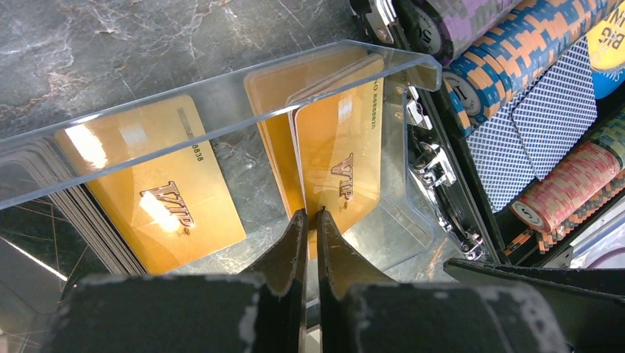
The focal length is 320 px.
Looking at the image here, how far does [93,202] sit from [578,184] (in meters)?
0.305

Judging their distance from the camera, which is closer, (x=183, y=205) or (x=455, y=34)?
(x=455, y=34)

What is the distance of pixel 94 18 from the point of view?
0.116 m

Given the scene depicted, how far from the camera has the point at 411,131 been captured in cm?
17.6

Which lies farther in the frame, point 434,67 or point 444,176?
point 444,176

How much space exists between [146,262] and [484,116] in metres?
0.188

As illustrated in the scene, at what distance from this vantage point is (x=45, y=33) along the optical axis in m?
0.113

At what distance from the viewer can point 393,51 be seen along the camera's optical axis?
0.424 ft

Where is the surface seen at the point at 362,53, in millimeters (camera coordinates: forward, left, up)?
(137, -19, 54)

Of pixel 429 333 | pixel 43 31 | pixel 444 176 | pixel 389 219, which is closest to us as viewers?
pixel 429 333

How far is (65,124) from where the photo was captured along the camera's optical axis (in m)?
0.128

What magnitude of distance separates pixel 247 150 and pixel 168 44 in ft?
0.192

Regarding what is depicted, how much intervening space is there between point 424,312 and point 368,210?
5.74 inches

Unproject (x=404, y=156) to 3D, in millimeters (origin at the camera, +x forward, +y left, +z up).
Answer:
(197, -53, 13)

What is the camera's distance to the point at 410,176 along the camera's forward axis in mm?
214

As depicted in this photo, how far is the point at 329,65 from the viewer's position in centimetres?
13.4

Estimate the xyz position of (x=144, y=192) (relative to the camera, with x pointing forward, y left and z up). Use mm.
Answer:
(147, 81, -7)

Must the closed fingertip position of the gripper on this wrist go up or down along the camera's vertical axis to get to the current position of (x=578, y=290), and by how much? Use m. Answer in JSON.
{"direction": "down", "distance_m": 0.032}

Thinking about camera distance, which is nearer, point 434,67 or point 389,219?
point 434,67

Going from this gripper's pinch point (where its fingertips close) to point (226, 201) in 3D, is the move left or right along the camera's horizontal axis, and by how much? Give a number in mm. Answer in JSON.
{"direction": "left", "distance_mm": 46}

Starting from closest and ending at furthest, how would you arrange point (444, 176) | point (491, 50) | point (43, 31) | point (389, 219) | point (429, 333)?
point (429, 333), point (43, 31), point (491, 50), point (444, 176), point (389, 219)

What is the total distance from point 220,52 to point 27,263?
4.37 inches

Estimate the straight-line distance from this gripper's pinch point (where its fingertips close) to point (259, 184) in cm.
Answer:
4.3

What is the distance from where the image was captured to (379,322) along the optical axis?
31mm

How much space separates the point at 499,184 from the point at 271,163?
0.159 meters

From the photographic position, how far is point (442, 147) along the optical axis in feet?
0.536

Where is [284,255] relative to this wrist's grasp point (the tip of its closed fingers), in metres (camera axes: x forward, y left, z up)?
(-0.058, 0.008, -0.004)
